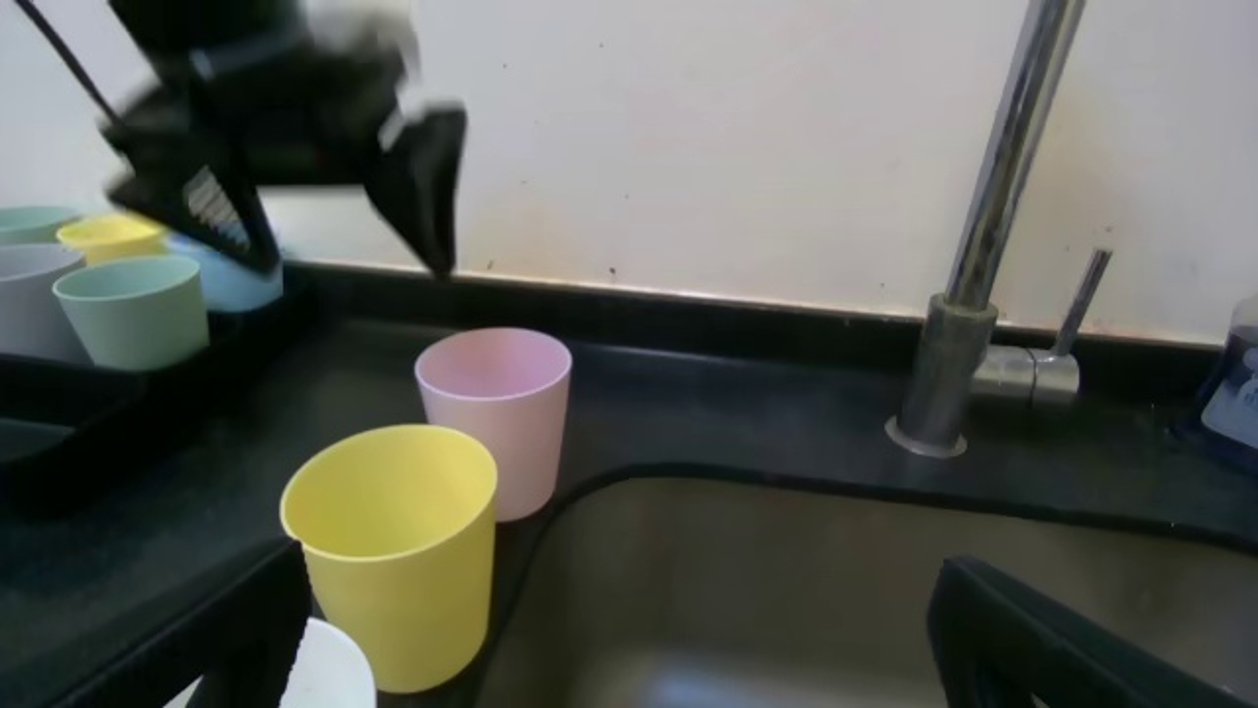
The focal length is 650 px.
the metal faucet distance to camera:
37.2 centimeters
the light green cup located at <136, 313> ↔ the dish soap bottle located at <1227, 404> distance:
67.1 centimeters
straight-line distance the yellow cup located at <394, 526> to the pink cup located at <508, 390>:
10.8 centimeters
